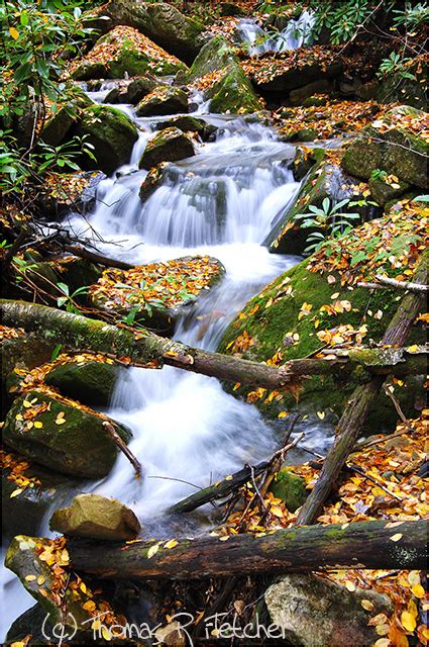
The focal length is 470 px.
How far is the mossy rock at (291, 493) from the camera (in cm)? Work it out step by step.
Edge pixels: (276, 475), (304, 502)
True size ~ 28.5 cm
Size in pixels = sqrt((304 - 276)**2 + (502 - 475)**2) = 39 px
Depth = focal length * true size / size in pixels = 470 * 28.5 / 39 = 343.5 cm
